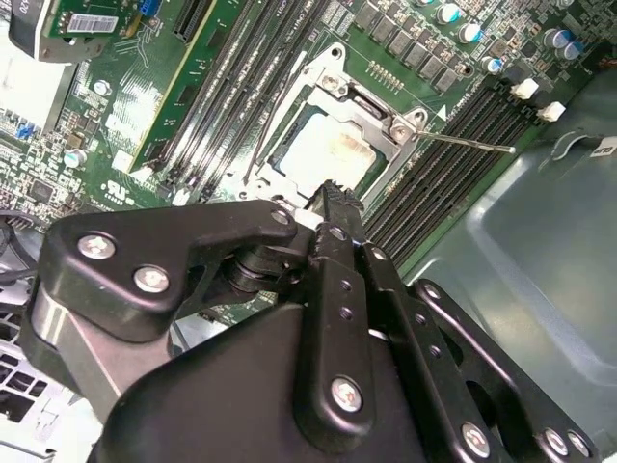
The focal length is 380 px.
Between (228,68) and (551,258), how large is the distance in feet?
0.588

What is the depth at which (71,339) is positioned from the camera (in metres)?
0.066

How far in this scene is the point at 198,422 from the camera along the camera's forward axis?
0.178 feet

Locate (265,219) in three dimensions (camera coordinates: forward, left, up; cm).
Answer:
(10.8, 1.2, 0.3)

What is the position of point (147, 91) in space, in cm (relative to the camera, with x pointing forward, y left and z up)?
(20.2, 8.5, 7.4)

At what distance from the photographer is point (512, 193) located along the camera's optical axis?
0.217m

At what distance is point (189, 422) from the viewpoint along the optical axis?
2.11 inches

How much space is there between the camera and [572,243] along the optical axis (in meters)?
0.166

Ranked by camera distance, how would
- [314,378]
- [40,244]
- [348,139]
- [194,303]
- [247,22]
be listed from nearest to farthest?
[314,378], [194,303], [247,22], [348,139], [40,244]

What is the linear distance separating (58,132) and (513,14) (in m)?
0.247

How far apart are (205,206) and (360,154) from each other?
5.12 inches

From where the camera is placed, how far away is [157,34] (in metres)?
0.189

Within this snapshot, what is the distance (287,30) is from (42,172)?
6.43 inches

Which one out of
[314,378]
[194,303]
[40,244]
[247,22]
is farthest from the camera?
[40,244]

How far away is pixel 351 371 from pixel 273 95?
16.7 cm

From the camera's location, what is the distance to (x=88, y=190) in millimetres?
228

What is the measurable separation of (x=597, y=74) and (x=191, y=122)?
215 mm

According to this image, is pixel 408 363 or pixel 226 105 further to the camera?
pixel 226 105

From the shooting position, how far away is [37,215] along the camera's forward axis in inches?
9.27

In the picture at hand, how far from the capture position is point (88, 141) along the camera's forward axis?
0.702ft

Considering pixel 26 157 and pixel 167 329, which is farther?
pixel 26 157

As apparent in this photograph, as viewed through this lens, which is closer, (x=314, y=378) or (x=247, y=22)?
(x=314, y=378)

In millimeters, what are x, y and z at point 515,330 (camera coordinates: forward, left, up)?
(166, -91, -44)
